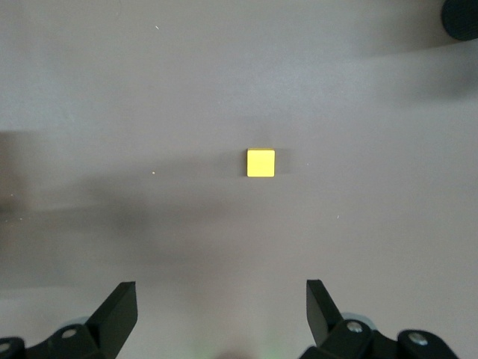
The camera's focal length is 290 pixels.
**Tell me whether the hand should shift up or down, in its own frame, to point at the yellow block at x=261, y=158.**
The gripper should go up.

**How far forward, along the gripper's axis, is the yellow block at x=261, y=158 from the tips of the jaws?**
Something like 0.375 m.

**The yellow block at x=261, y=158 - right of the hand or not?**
yes

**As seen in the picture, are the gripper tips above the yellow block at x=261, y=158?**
No.

